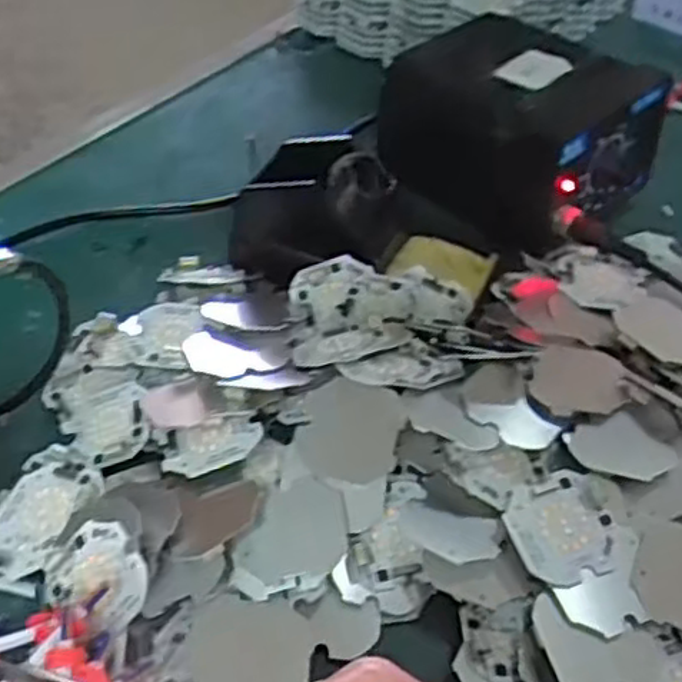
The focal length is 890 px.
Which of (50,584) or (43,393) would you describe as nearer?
(50,584)

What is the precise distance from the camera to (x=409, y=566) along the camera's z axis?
0.39 meters

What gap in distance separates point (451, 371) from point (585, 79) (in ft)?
0.73

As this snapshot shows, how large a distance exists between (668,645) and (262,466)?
0.19 meters

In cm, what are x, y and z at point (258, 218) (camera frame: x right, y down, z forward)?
(-4.7, -7.0, 51.0)

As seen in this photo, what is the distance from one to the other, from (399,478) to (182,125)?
1.099 ft

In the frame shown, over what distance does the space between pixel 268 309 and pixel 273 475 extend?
0.14 metres

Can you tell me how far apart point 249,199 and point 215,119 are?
0.507ft

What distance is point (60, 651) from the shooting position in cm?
33.3

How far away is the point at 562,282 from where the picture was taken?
498mm

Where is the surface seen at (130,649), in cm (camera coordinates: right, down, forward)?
(-8.7, 12.8, 36.6)

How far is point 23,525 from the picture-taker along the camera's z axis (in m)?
0.40

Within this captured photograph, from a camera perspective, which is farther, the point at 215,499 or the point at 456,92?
the point at 456,92

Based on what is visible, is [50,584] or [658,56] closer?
[50,584]

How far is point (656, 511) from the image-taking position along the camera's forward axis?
390 mm

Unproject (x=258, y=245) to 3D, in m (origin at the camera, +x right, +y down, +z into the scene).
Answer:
(-0.048, -0.055, 0.514)

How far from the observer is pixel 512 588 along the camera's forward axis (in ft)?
1.23

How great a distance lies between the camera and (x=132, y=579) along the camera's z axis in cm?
36.1

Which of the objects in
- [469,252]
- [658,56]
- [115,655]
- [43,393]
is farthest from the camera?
[658,56]

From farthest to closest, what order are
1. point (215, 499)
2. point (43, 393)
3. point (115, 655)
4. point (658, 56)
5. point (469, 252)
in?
point (658, 56)
point (469, 252)
point (43, 393)
point (215, 499)
point (115, 655)

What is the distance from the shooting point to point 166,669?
352mm

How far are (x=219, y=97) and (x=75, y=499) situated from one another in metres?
0.36

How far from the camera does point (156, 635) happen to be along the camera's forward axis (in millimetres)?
369
